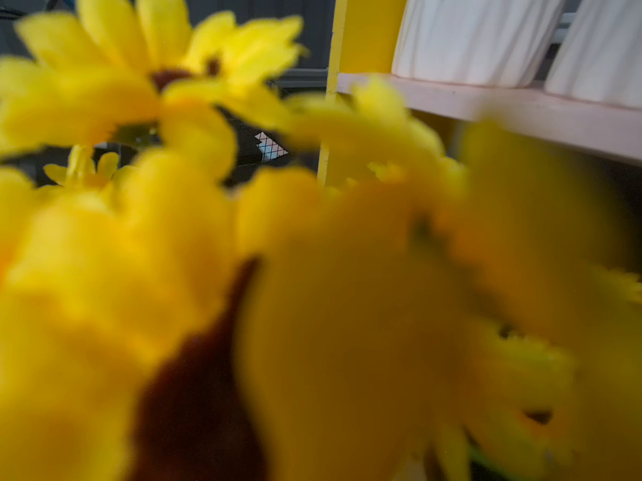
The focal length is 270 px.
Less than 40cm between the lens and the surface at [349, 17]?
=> yep
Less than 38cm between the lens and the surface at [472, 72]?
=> yep
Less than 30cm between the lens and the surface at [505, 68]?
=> yep
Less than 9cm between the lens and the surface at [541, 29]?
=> nope
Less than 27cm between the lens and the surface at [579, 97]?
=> yep
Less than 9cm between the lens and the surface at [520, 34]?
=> nope
